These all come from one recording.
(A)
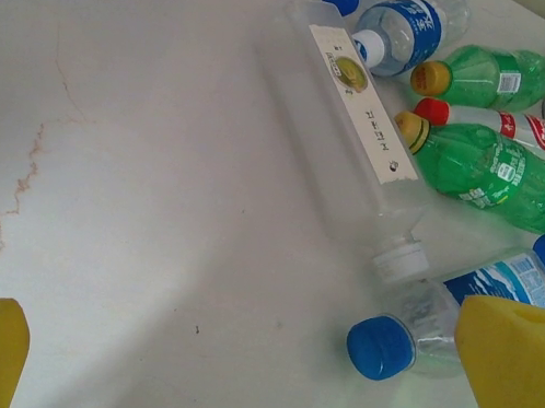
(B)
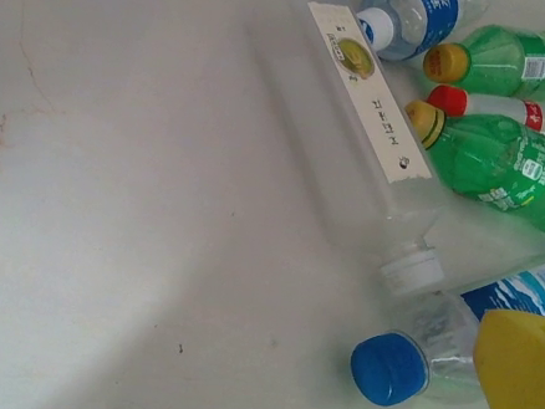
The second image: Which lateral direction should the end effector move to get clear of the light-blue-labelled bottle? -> left
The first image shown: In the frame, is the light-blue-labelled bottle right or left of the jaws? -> right
